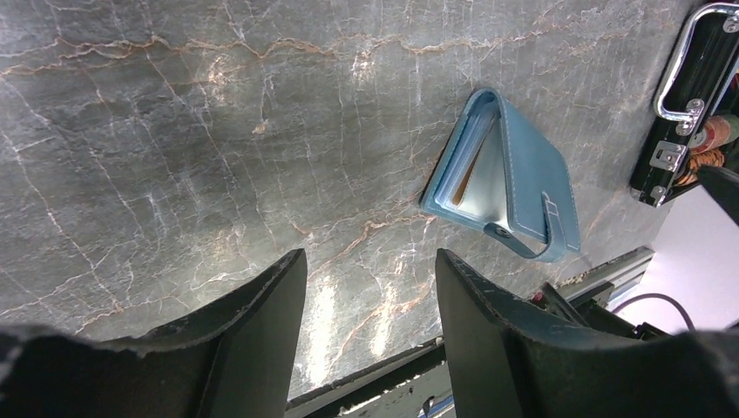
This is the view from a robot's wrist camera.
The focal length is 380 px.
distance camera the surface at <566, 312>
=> The surface at <566, 312> has a depth from the camera of 15.4in.
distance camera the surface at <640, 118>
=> The surface at <640, 118> has a depth from the camera of 14.8in.
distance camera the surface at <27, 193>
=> The surface at <27, 193> has a depth from the camera of 4.3in.
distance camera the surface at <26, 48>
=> The surface at <26, 48> has a depth from the camera of 3.8in.
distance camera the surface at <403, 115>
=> The surface at <403, 115> has a depth from the camera of 7.2in.
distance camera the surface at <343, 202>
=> The surface at <343, 202> has a depth from the camera of 7.2in.
